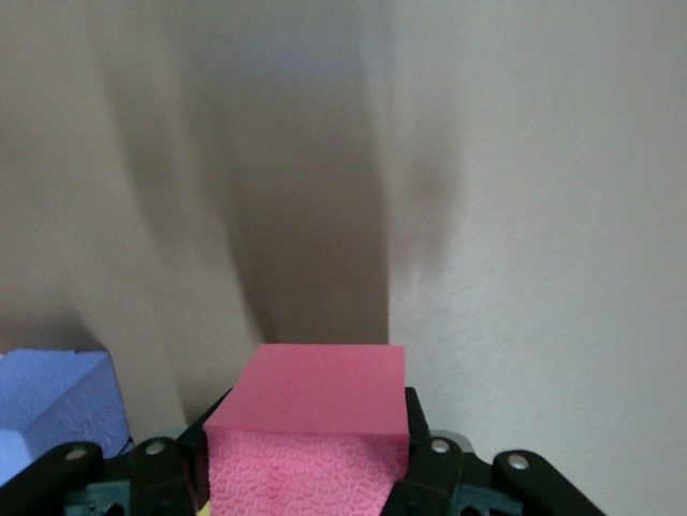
what is distance of the surface at (184,221) to the camera
Measure in mm. Answer: I'd say 196 mm.
what is distance of the surface at (564,226) to the camera
Measure in mm. Answer: About 180 mm.
depth check: the surface at (443,390) vs the surface at (573,104), which is farther Answer: The surface at (443,390) is further away.
Say how far the surface at (564,226) is from the surface at (573,104). Measure in mm. Answer: They're about 50 mm apart.
Tell me the distance from the viewpoint to the surface at (629,430). Measure in mm. Answer: Somewhere near 211 mm.
How far would I have to move to get from the surface at (184,221) to the surface at (85,155) in a straight line, in mm? Answer: ~53 mm
